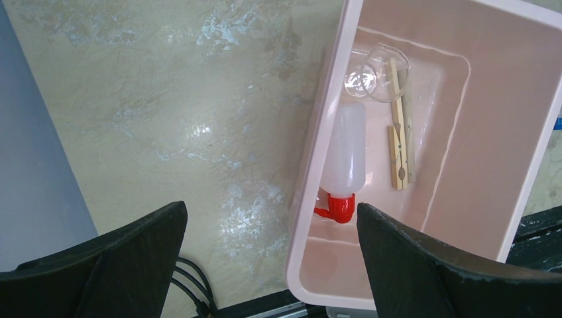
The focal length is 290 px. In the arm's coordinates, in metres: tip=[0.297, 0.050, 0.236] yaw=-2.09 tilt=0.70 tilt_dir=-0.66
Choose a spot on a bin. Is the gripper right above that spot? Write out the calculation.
Bin: at (480, 46)
Going straight down, the gripper lands at: (258, 154)
Gap right in the image: about 0.232 m
Gap up in the image: about 0.124 m
Image right, in the arm's axes = (cos(yaw), sin(yaw)) = (cos(-2.09), sin(-2.09)) = (-0.496, -0.868)
Image up, in the arm's axes = (-sin(yaw), cos(yaw)) = (0.868, -0.496)
Move = gap right * image right + gap up * image up = 0.232 * (-0.496, -0.868) + 0.124 * (0.868, -0.496) = (-0.007, -0.263) m
Goal = tip + move = (0.297, 0.050) + (-0.007, -0.263) = (0.290, -0.213) m
Length of the move = sqrt((-0.007)^2 + (-0.263)^2) = 0.263 m
Lined up (within 0.02 m)? 0.263 >= 0.02, so no
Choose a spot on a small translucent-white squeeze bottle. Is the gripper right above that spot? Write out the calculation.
Small translucent-white squeeze bottle: at (342, 181)
Going straight down, the gripper lands at: (258, 154)
Gap right in the image: about 0.097 m
Gap up in the image: about -0.027 m
Image right, in the arm's axes = (cos(yaw), sin(yaw)) = (cos(-2.09), sin(-2.09)) = (-0.496, -0.868)
Image up, in the arm's axes = (-sin(yaw), cos(yaw)) = (0.868, -0.496)
Move = gap right * image right + gap up * image up = 0.097 * (-0.496, -0.868) + (-0.027) * (0.868, -0.496) = (-0.072, -0.071) m
Goal = tip + move = (0.297, 0.050) + (-0.072, -0.071) = (0.225, -0.021) m
Length of the move = sqrt((-0.072)^2 + (-0.071)^2) = 0.101 m
Lined up (within 0.02 m)? 0.101 >= 0.02, so no
